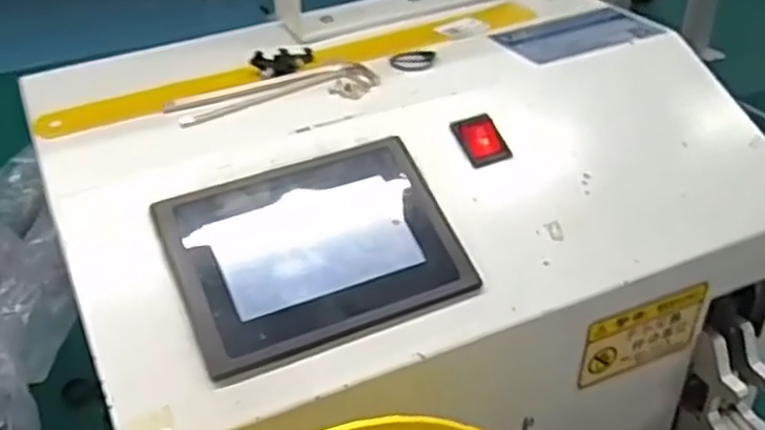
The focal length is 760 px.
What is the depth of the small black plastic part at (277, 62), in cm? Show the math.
Endpoints: (249, 64), (313, 56)
Physical span ≈ 4.1 cm
Span in the image = √((313 - 249)² + (64 - 56)²) = 64 px
Distance from the camera = focal length × physical span / span in the image = 760 × 4.1 / 64 = 48.7 cm
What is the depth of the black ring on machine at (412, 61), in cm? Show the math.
Endpoints: (389, 63), (435, 59)
Physical span ≈ 2.9 cm
Span in the image = √((435 - 389)² + (63 - 59)²) = 46 px
Distance from the camera = focal length × physical span / span in the image = 760 × 2.9 / 46 = 47.9 cm
